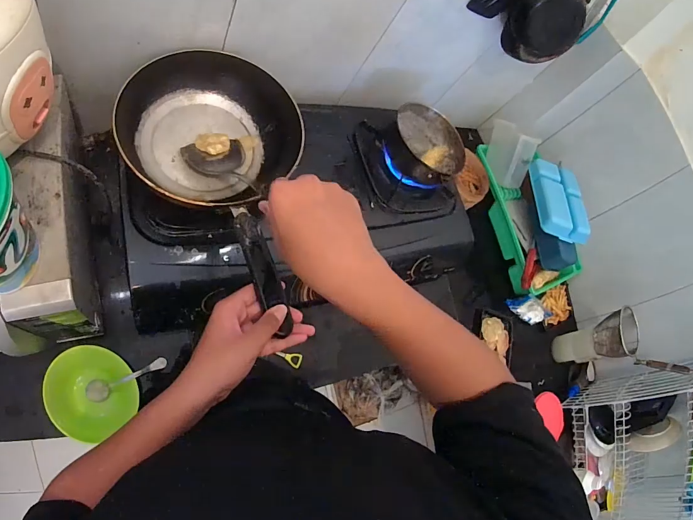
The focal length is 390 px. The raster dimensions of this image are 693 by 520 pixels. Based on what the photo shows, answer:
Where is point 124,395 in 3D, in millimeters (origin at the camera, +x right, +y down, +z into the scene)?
(-342, 223, 517)

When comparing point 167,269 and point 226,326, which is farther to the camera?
point 167,269

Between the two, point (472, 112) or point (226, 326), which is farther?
point (472, 112)

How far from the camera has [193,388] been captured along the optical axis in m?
0.339

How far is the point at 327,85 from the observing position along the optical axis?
78.2cm

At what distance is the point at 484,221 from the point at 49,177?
1.032m

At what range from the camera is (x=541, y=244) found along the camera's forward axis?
0.968 m

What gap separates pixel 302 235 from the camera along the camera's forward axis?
32.0 cm

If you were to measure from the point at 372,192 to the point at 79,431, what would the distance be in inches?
26.70

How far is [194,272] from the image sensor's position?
539mm

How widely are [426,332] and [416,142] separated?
499 millimetres

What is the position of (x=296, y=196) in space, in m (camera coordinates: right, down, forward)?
(-0.042, -0.054, 0.328)

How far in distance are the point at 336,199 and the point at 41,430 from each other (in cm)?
59.1

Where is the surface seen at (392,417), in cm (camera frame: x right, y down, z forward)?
(22.0, 65.3, 154.1)

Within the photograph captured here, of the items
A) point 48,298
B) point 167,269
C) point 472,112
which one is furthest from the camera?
point 472,112

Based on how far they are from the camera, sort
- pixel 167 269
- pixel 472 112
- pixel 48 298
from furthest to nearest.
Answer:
pixel 472 112 > pixel 167 269 > pixel 48 298

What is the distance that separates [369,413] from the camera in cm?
152.2

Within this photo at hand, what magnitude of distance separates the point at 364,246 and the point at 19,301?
13.78 inches

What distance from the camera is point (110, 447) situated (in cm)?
31.0

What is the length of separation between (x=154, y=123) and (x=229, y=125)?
12.6 centimetres

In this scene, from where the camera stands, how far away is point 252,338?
1.203 ft

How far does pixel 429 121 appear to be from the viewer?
757mm
